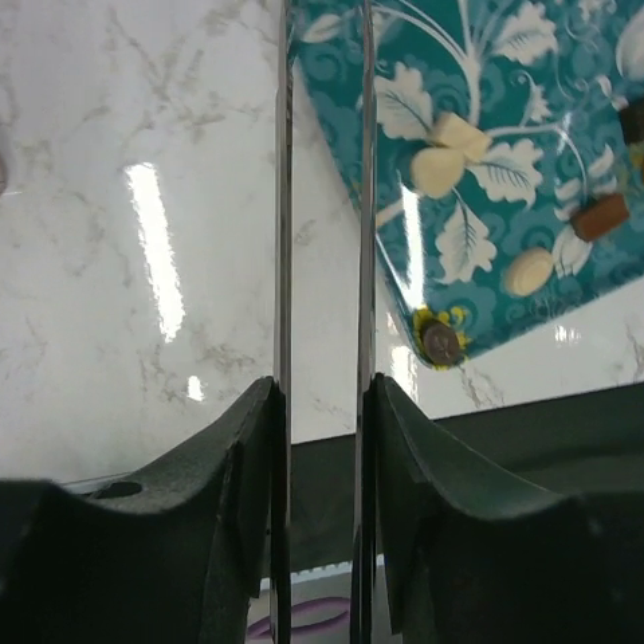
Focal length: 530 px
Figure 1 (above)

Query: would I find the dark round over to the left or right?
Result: Right.
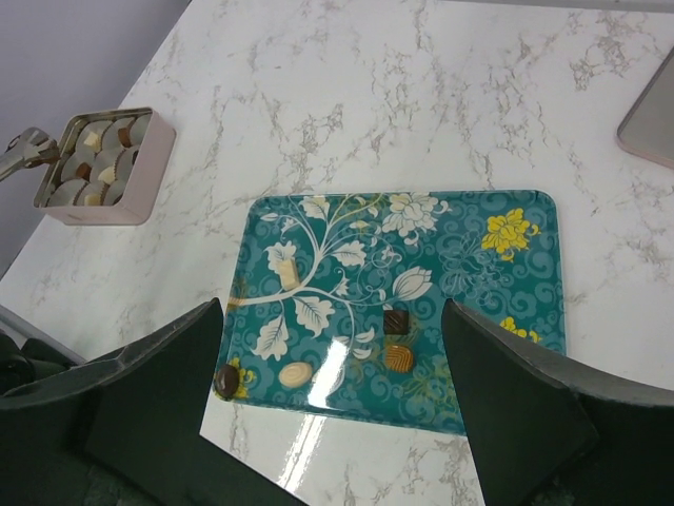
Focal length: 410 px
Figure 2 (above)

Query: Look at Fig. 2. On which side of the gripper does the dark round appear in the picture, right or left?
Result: Left.
